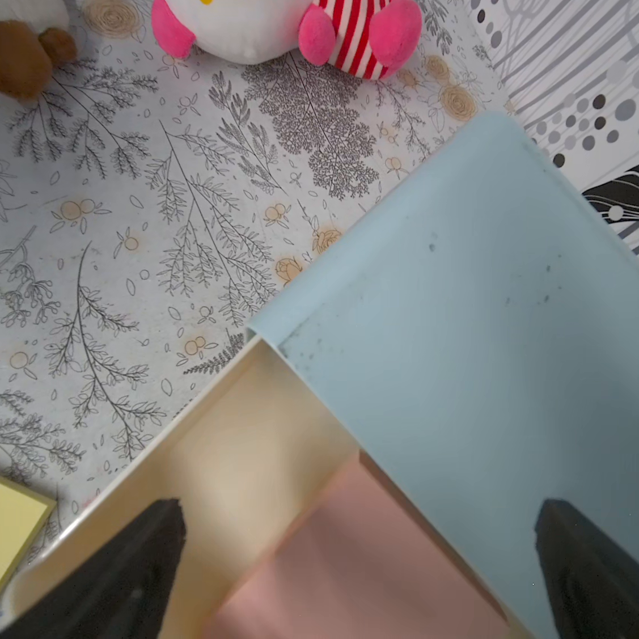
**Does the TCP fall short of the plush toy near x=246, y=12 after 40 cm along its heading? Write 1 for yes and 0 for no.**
0

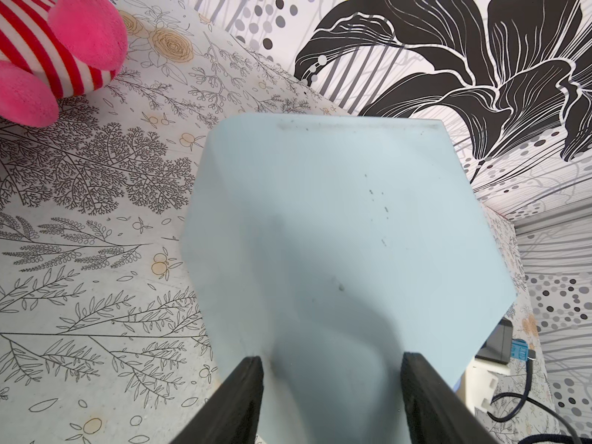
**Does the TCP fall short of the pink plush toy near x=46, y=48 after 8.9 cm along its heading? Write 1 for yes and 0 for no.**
1

